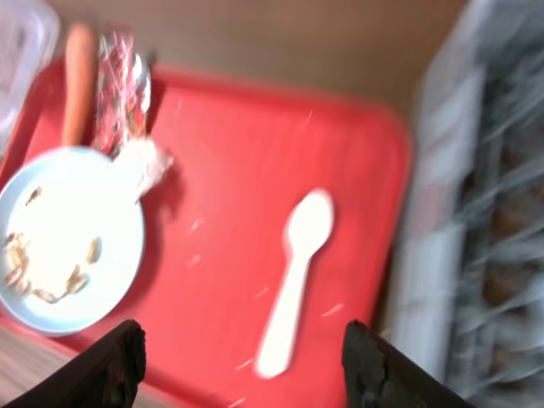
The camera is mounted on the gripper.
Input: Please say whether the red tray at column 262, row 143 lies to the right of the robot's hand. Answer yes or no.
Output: Yes
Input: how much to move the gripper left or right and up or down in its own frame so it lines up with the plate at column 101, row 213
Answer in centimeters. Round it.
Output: Left by 15cm / down by 9cm
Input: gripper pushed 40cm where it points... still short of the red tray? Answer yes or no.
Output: No
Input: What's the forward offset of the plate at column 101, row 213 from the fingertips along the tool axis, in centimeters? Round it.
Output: Approximately 26cm
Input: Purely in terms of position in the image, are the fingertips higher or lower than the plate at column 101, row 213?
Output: Lower
